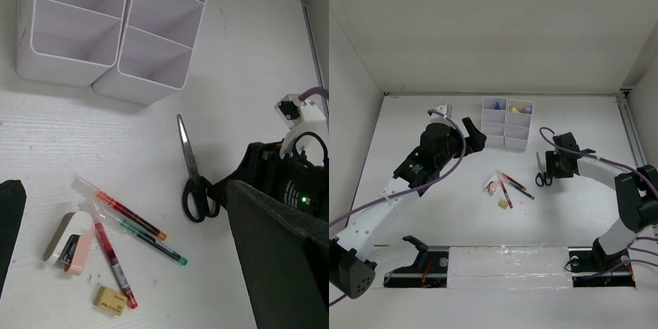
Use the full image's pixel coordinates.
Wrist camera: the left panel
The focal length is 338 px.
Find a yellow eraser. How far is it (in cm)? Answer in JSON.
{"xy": [111, 300], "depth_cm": 38.1}
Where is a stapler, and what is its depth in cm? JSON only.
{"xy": [76, 250], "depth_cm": 36.0}
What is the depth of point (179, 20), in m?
0.433
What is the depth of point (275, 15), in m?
0.683
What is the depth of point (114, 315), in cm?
39.2
